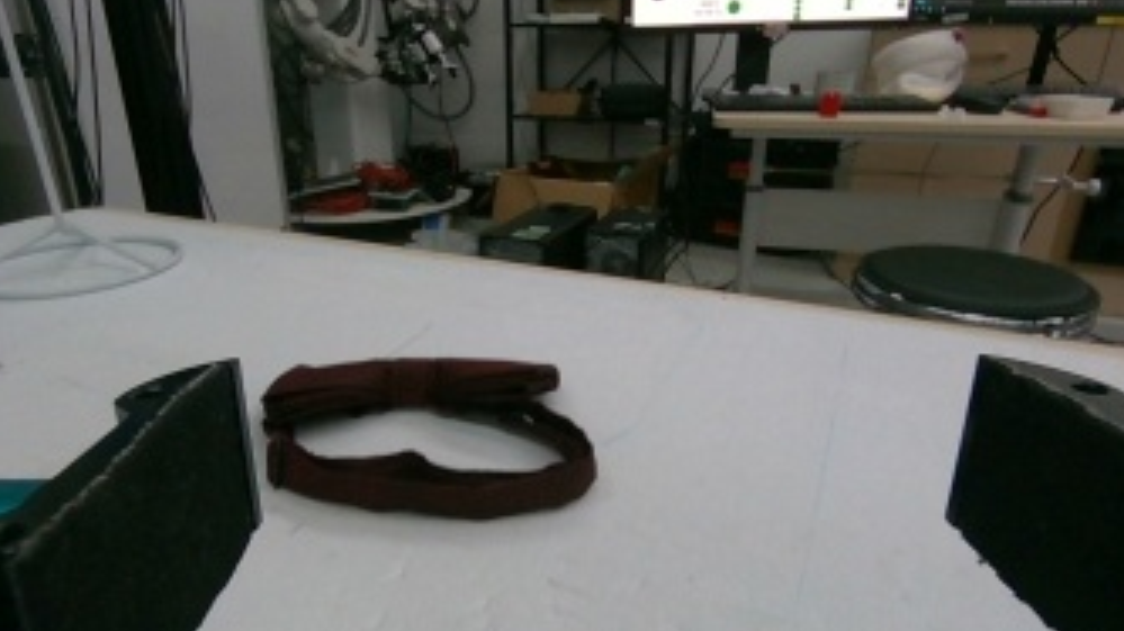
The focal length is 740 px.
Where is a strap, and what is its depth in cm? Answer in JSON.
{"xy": [480, 389], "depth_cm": 28.5}
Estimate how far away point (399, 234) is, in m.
3.193
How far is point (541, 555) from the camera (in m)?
0.220
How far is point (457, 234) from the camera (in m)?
3.090
